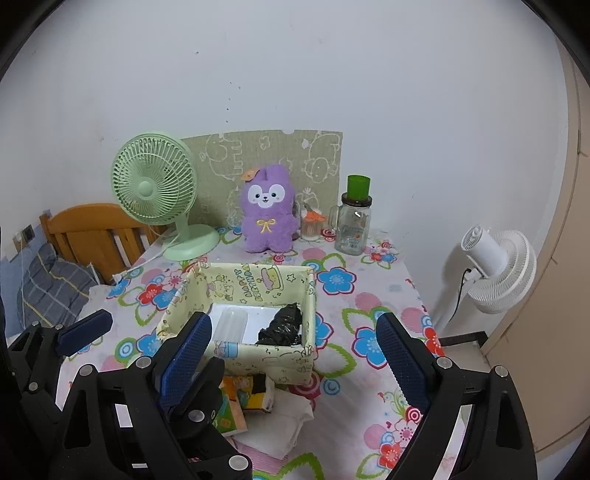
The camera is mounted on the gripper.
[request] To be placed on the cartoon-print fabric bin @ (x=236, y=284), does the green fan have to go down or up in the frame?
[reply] down
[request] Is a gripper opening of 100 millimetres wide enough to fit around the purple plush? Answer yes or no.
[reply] no
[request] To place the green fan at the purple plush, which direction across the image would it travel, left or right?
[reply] right
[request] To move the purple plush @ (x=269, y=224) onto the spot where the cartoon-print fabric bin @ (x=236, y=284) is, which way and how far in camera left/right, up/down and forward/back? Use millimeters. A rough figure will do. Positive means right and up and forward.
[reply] -38, -119, -162
